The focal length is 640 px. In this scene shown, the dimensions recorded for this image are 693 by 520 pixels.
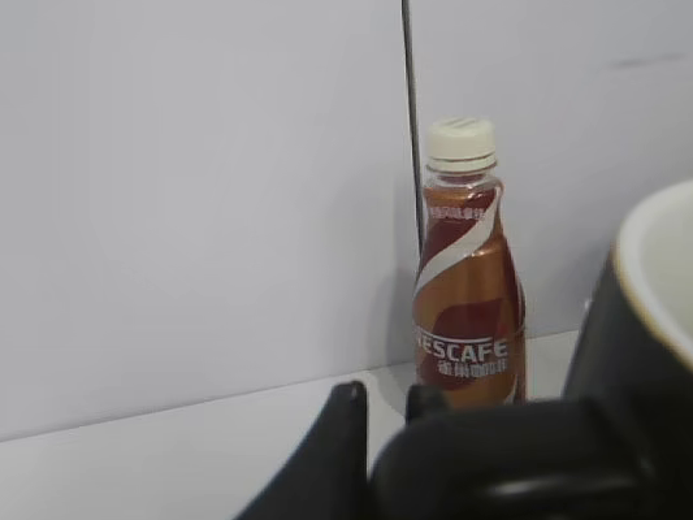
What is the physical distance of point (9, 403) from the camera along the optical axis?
37.1cm

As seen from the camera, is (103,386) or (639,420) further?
(103,386)

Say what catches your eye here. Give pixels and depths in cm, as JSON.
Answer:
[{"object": "brown coffee bottle", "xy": [468, 294], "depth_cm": 29.6}]

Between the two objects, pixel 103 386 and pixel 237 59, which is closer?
pixel 237 59

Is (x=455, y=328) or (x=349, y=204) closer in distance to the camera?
(x=455, y=328)

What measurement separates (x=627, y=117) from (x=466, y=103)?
10.1 centimetres

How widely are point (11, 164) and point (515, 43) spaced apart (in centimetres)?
26.6

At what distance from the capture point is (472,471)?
7.6 centimetres

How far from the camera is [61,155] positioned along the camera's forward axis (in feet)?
1.065

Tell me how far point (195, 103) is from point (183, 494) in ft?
0.636

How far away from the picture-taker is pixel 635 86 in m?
0.367

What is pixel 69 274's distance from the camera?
0.348 meters

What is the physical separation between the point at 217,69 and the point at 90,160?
7.9 cm

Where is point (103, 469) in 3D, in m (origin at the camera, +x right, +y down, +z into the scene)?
(-0.127, 0.110, 0.344)

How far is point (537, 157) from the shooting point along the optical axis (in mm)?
374

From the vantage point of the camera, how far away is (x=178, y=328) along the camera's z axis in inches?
14.58

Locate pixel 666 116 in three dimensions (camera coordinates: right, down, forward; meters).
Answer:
(0.191, -0.086, 0.378)

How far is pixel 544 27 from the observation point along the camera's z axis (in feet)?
1.129
